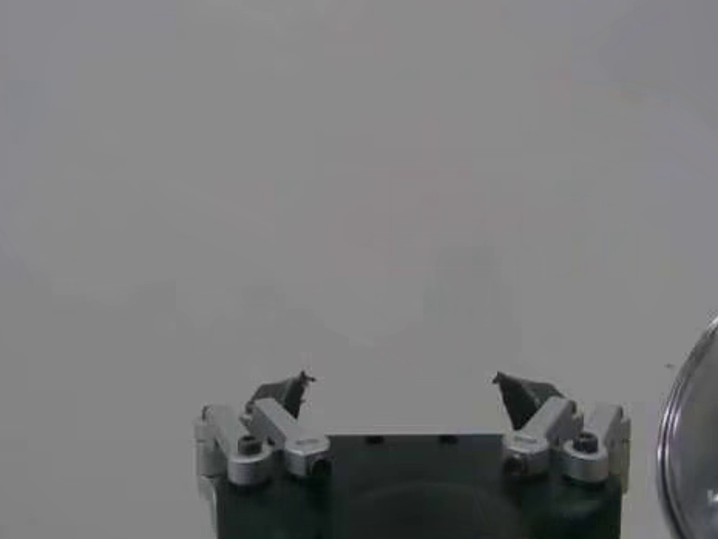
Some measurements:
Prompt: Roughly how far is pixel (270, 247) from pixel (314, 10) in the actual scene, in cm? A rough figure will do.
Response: Approximately 19 cm

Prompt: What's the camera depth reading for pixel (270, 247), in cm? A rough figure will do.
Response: Approximately 41 cm

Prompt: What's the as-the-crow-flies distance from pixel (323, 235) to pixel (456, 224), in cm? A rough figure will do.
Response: Approximately 10 cm

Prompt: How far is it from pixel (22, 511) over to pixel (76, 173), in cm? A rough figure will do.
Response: Approximately 29 cm

